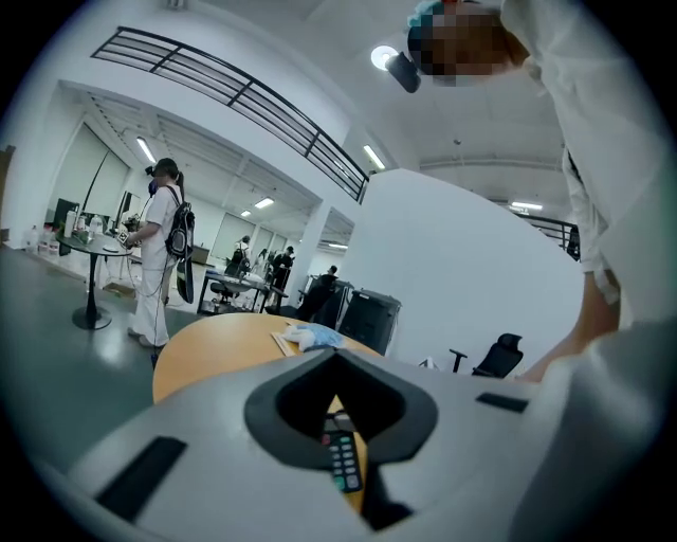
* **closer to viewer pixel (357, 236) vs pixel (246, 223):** Pixel (357, 236).
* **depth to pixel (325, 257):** 18.7 feet.
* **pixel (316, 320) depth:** 6.8 feet.
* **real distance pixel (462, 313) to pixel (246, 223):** 20.9 feet.
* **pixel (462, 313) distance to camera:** 5.3 feet.
